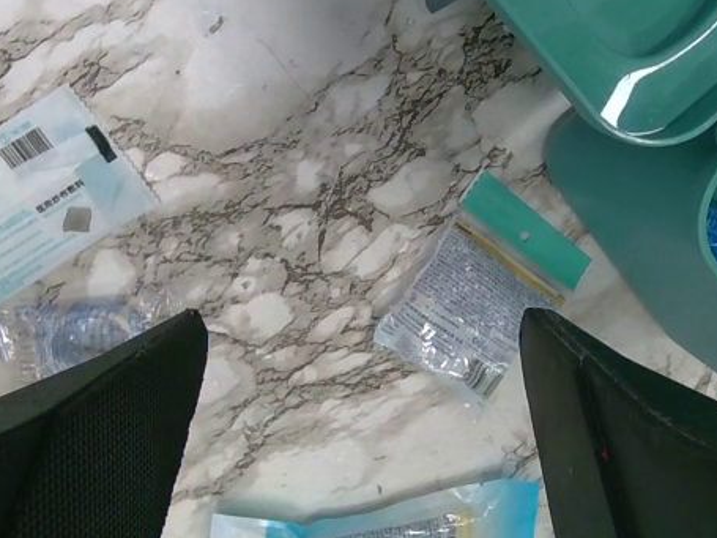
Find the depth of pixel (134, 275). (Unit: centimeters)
About 28.1 cm.
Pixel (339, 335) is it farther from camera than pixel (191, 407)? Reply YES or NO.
YES.
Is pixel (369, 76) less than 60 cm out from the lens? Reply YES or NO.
YES.
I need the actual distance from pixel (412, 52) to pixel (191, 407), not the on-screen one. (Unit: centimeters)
About 18.7 cm.
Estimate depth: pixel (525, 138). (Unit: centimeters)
About 28.4 cm.
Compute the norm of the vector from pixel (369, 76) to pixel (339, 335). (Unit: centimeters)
About 12.2 cm.
